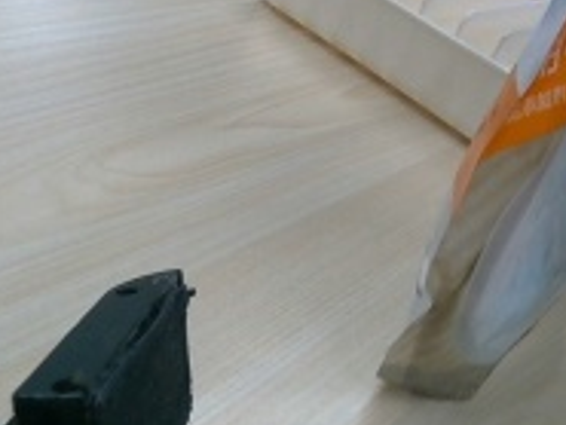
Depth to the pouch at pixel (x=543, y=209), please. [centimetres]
17.7 cm
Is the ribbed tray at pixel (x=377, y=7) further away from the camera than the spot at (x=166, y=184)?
yes
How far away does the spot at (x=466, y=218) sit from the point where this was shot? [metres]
0.176 m
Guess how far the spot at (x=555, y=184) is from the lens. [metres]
0.174 m
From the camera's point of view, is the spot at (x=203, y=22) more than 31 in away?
no
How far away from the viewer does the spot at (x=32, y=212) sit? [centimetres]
25.8 cm
